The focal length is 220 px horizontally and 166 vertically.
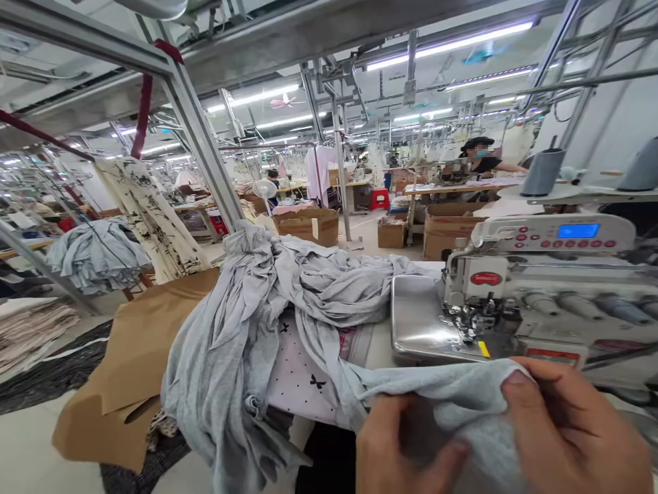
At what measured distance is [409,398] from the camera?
235 millimetres

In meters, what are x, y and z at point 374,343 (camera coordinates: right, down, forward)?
(0.088, 0.252, 0.431)

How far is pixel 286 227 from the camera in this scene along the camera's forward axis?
219.0cm

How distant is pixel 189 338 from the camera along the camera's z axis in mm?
402

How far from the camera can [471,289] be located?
297 mm

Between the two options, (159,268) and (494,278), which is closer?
(494,278)

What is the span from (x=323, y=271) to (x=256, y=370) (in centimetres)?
28.8

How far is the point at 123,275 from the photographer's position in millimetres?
1549

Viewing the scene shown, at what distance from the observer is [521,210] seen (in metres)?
1.84

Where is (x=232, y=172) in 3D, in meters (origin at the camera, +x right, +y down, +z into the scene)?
(-2.424, -2.487, 5.275)

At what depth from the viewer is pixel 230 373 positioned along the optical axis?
0.34m

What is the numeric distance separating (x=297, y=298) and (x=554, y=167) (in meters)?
0.62

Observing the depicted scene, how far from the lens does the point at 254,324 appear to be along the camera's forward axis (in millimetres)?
464

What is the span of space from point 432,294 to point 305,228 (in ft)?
5.78

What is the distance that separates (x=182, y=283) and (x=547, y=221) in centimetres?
91.9

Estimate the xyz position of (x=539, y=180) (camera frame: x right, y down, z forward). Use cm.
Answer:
(42.8, -18.0, 47.0)

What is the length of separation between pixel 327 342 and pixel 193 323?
0.28 metres

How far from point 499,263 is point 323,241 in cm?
200.4

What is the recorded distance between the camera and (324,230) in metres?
2.21
